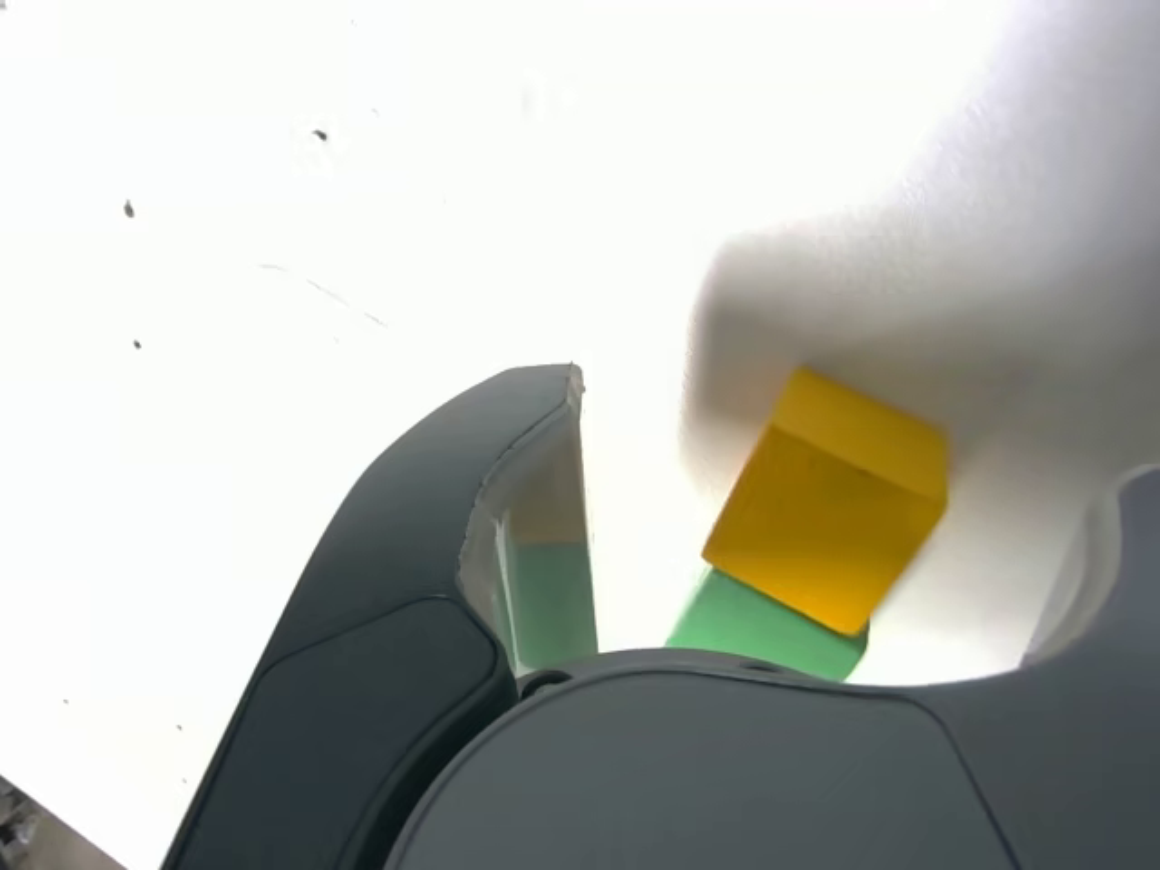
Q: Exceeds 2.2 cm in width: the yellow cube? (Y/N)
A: Y
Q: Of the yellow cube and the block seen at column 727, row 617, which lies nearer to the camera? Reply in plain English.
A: In this photo, of the yellow cube and the block seen at column 727, row 617, the one closer to the camera is the yellow cube.
